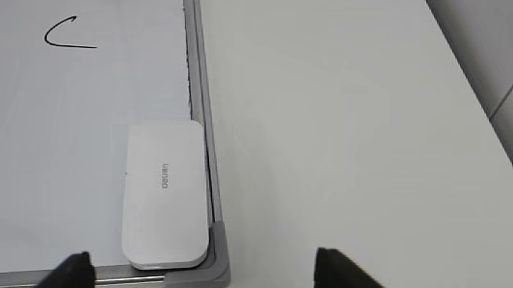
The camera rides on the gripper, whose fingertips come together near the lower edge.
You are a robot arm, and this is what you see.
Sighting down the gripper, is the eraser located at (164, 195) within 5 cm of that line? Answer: no
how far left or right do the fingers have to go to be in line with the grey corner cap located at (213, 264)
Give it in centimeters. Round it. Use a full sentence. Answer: Lining my fingers up with the grey corner cap located at (213, 264) takes a sideways move of 1 cm to the right.
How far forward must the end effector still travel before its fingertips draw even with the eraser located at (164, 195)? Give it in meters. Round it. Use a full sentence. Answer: The eraser located at (164, 195) lies ahead of the gripper tips, along the gripper axis, by 0.22 m.
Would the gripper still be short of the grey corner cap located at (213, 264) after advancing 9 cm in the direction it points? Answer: yes
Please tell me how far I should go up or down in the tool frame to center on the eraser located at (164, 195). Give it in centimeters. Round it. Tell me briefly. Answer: Move the gripper 8 cm down.
